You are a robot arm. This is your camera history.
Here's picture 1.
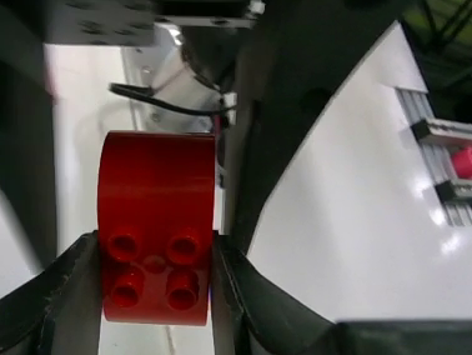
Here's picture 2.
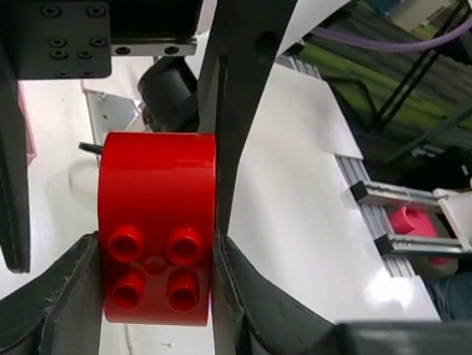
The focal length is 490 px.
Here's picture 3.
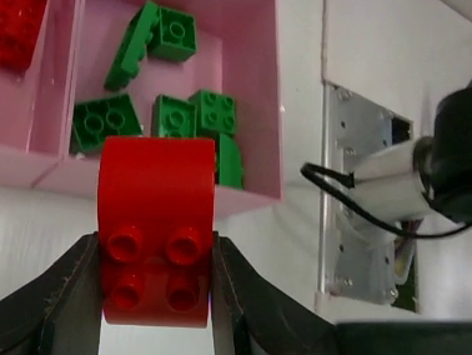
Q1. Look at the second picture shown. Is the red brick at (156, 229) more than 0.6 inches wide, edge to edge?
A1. yes

